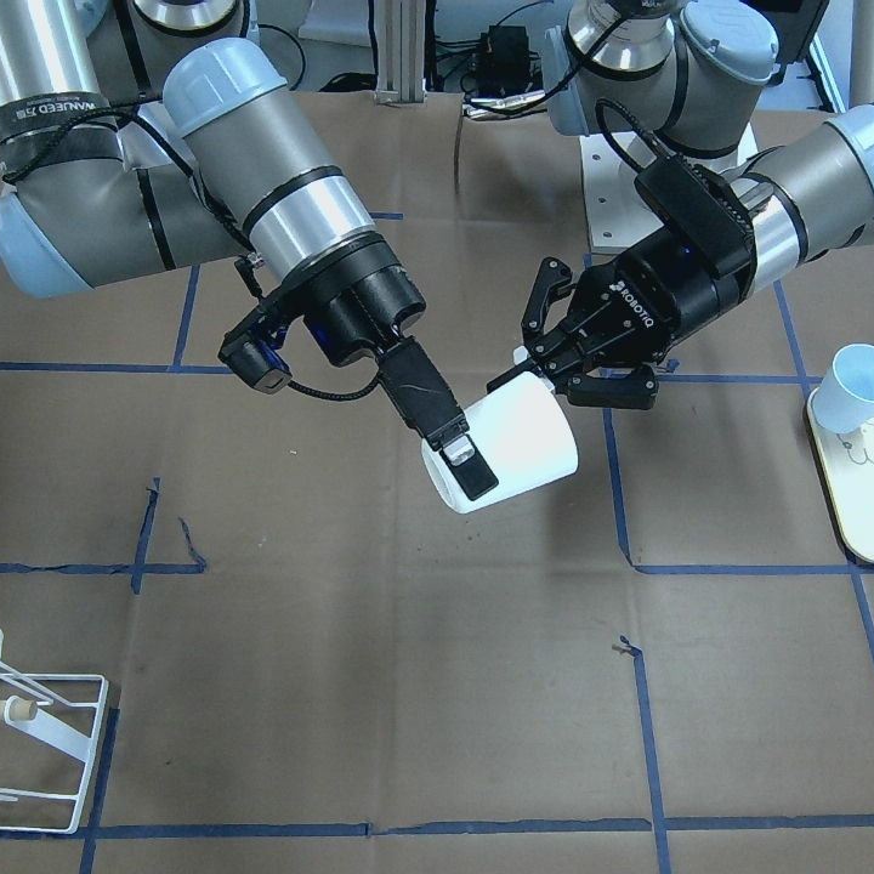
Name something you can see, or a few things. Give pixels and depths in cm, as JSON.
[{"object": "aluminium frame post", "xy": [401, 23], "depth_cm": 109.1}, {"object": "white wire cup rack", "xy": [32, 773], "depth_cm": 74.1}]
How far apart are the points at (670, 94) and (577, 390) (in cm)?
54.6
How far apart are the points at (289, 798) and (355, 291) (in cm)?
46.7
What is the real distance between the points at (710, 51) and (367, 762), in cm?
81.5
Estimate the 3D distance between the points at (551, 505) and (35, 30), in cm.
61.0
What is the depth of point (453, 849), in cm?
72.4
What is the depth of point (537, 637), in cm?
82.8
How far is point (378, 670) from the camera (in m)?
0.800
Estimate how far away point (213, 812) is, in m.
0.734
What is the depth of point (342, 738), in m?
0.770
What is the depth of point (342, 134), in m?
1.164
